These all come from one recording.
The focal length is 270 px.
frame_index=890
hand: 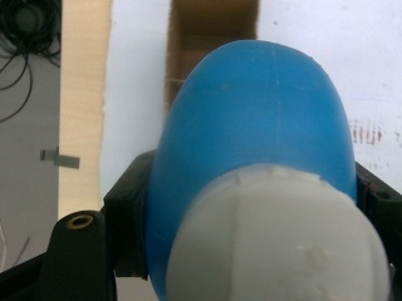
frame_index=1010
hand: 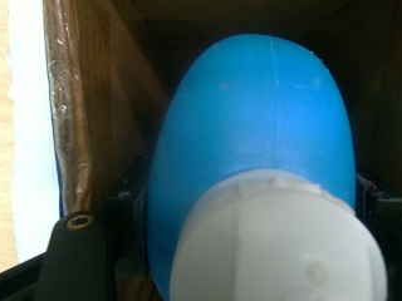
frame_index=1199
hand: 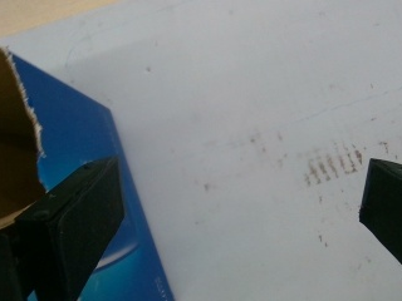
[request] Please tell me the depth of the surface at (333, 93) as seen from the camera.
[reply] Around 12.3 inches
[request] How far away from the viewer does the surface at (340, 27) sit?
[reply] Around 12.4 inches
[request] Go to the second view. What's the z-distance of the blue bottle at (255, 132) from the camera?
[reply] Around 2.7 inches
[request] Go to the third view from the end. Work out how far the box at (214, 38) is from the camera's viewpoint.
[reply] Around 17.7 inches
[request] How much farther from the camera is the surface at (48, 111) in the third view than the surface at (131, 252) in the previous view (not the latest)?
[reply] 4.4 inches
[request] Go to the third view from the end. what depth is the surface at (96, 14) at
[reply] Around 18.5 inches
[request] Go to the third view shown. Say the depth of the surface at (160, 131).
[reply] Around 12.7 inches
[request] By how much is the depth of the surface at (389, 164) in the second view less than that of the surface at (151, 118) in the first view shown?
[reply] 15.9 inches
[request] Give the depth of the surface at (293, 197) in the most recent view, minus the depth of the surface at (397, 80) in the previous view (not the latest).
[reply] 8.9 inches
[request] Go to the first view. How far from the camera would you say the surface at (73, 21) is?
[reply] Around 18.7 inches
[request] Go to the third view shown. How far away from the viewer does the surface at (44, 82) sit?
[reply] Around 7.8 inches
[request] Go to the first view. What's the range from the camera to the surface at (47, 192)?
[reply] Around 47.8 inches
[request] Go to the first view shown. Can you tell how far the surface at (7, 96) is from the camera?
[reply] Around 46.4 inches
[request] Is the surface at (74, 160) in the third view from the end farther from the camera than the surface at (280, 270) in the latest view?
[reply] Yes
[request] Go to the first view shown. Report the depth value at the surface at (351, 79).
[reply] Around 18.0 inches
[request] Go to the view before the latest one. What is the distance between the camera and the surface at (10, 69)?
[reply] Around 9.3 inches
